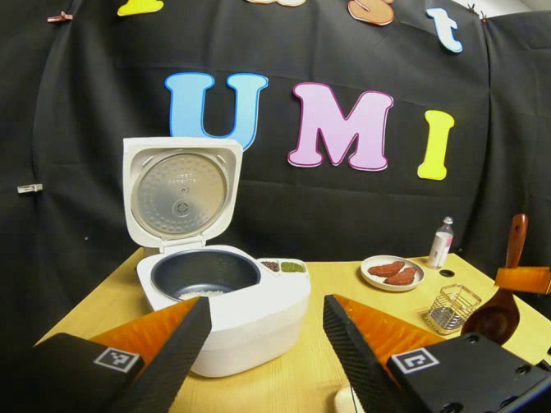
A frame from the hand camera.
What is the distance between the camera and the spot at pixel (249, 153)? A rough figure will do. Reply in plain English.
Around 0.80 metres.
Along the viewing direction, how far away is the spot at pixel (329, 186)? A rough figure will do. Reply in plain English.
Close to 0.85 metres.
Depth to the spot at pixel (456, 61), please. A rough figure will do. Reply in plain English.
Depth: 0.74 metres.
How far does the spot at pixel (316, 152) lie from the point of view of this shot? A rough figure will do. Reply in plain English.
Approximately 0.82 metres.
